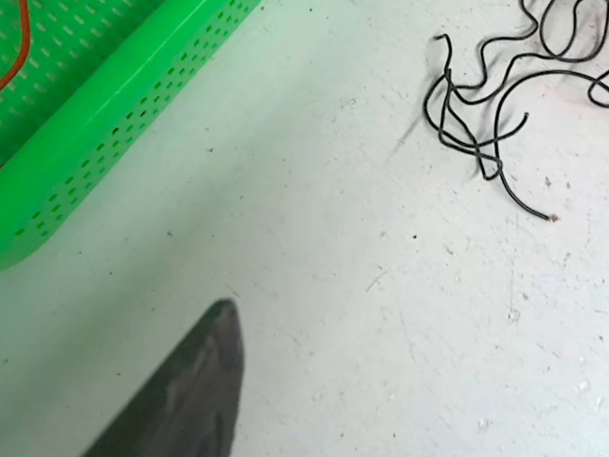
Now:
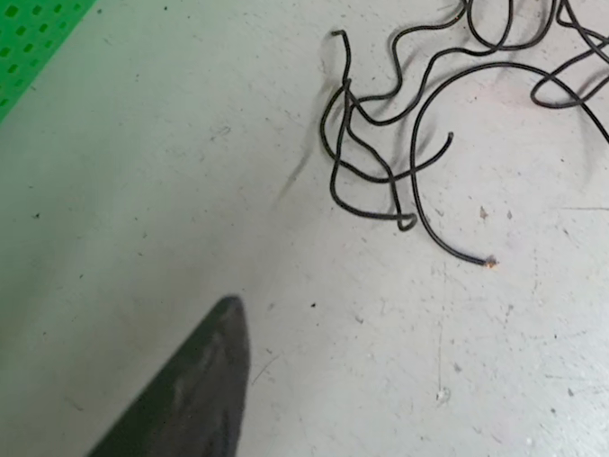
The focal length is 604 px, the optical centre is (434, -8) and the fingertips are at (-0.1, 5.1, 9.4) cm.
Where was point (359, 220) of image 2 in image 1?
[452, 176]
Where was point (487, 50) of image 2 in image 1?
[554, 57]
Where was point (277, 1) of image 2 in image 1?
[393, 11]
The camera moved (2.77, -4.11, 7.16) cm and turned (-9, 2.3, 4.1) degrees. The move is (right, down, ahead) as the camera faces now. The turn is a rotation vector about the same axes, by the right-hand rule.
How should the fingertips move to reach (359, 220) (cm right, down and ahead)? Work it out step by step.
Same point in image 1: (452, 176)
Lens distortion: small
Without the rotation = (452, 176) rotated by (9, -2.3, -4.1) degrees = (437, 75)
Parallax in y = 75 - 220 = -145 px
Pixels from centre = 75 - (-8) = 83 px
Depth = (focal length * move down - pixels from centre * move ahead) / parallax = (604 * (-4.11) - 83 * 7.16) / (-145) = (-2482.44 - 594.28) / (-145) = -3076.72 / (-145) = 21.2 cm
Right of the camera: about -2.6 cm
Down from the camera: about 7.5 cm
Offset = (right, down, depth) - fingertips = (-2.6, 7.5, 21.2) - (-0.1, 5.1, 9.4) = (-2.5, 2.4, 11.8) cm
Would closing now pinch that exact spot? no
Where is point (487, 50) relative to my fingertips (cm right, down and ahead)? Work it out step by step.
Same point in image 1: (554, 57)
Lens distortion: small
Without the rotation = (554, 57) rotated by (9, -2.3, -4.1) degrees = (529, -46)
Parallax in y = -46 - 50 = -96 px
Pixels from centre = -46 - (-8) = -38 px
Depth = (focal length * move down - pixels from centre * move ahead) / parallax = (604 * (-4.11) - (-38) * 7.16) / (-96) = (-2482.44 - (-272.08)) / (-96) = -2210.36 / (-96) = 23.0 cm
Right of the camera = (x - centre x) * depth / focal length = (487 - 434) * 23.0 / 604 = 2.0 cm
Down from the camera = (y - centre y) * depth / focal length = (50 - (-8)) * 23.0 / 604 = 2.2 cm
Offset = (right, down, depth) - fingertips = (2.0, 2.2, 23.0) - (-0.1, 5.1, 9.4) = (2.1, -2.9, 13.6) cm
Would closing now pinch that exact spot? no
